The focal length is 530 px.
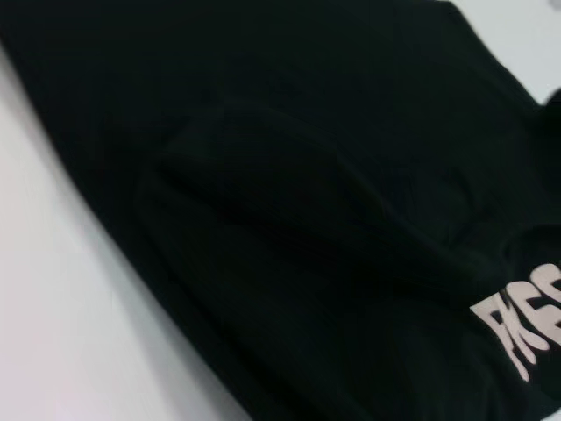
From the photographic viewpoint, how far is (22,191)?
0.23 m

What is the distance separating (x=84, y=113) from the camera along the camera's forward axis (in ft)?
0.89

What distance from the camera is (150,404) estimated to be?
0.643ft

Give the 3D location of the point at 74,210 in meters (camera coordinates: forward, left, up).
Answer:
(0.235, 0.087, 0.002)

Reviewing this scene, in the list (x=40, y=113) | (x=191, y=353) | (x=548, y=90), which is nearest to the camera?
(x=191, y=353)

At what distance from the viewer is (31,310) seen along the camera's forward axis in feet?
0.65

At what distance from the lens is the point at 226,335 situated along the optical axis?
22.5 centimetres

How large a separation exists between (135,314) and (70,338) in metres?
0.03

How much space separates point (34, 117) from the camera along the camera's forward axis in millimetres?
258

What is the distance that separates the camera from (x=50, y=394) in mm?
183

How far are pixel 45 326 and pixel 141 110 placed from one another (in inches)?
5.21

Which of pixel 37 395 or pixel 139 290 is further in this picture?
pixel 139 290

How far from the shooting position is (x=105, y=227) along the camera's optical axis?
0.773ft

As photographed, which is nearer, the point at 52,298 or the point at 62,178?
the point at 52,298

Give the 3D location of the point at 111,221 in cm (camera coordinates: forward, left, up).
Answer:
(23.9, 7.3, -0.3)

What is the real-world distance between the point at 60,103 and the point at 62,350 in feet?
0.43

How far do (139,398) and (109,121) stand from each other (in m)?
0.14

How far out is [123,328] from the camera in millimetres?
210

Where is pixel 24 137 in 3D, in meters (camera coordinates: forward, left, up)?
(0.248, 0.115, 0.035)

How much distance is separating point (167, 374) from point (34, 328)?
0.05 meters

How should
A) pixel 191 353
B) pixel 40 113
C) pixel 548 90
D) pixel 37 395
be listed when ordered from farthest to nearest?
pixel 548 90 > pixel 40 113 > pixel 191 353 > pixel 37 395

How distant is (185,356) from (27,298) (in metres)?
0.06

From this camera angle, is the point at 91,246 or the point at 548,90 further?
the point at 548,90
